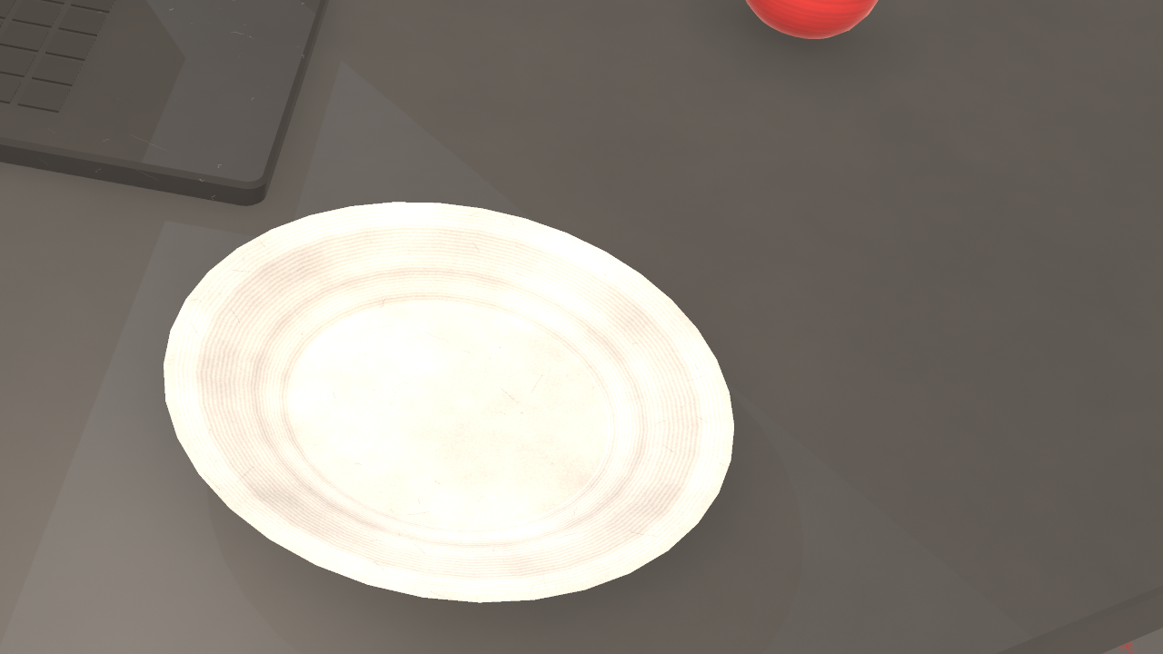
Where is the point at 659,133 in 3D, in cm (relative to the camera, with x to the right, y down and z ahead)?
(3.4, -8.5, 78.0)

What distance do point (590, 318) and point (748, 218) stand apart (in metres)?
0.12

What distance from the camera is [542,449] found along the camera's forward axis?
0.61 meters

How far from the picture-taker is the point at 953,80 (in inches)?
33.92

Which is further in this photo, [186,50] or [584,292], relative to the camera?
[186,50]

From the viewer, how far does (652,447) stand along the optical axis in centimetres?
61.5

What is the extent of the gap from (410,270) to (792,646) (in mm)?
204

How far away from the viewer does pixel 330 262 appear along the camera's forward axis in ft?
2.15

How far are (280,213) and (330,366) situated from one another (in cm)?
9.1

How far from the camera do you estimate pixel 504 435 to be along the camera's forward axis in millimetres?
615

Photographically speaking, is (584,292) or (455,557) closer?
(455,557)

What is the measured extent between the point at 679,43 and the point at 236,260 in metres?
0.29

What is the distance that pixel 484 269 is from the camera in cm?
67.1

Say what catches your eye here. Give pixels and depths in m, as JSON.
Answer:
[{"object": "plate", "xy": [448, 401], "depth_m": 0.622}]

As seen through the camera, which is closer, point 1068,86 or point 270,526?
point 270,526

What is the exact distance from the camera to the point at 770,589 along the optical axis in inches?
23.22

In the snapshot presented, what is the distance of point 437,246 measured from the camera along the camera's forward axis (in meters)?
0.67

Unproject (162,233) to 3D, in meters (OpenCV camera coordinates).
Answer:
(-0.158, -0.035, 0.668)
